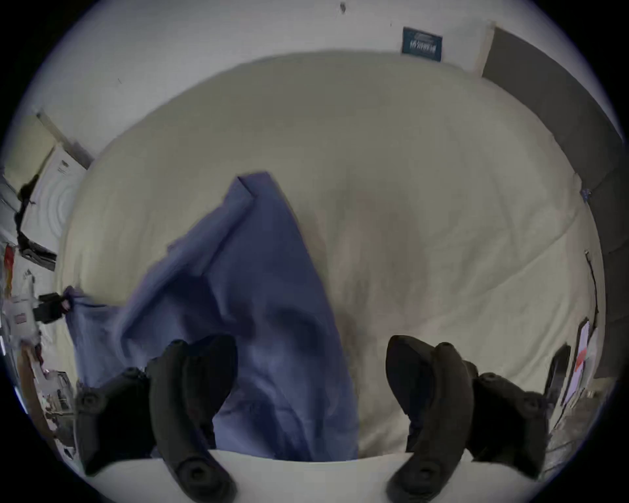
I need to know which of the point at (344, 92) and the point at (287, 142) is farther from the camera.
the point at (344, 92)

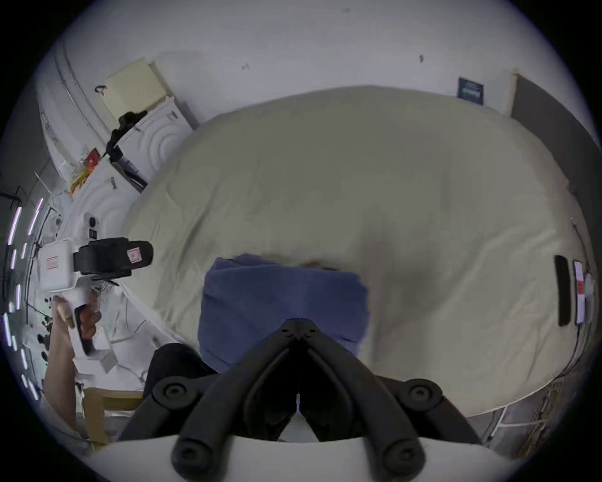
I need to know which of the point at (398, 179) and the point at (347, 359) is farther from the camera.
the point at (398, 179)

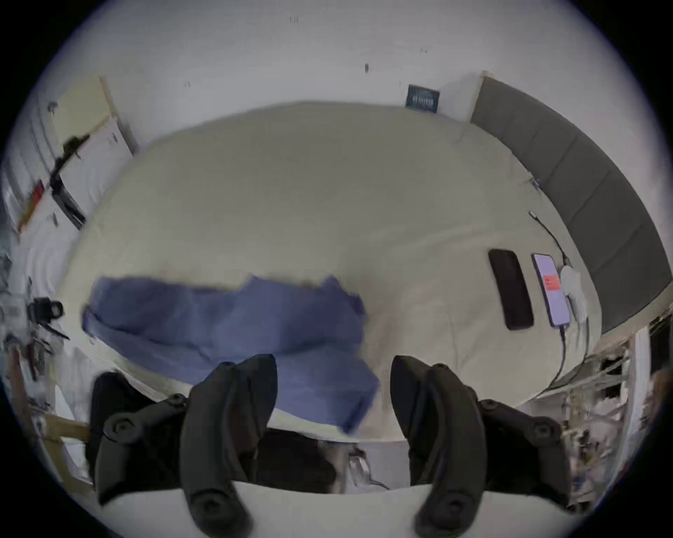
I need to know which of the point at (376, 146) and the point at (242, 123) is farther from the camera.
the point at (242, 123)

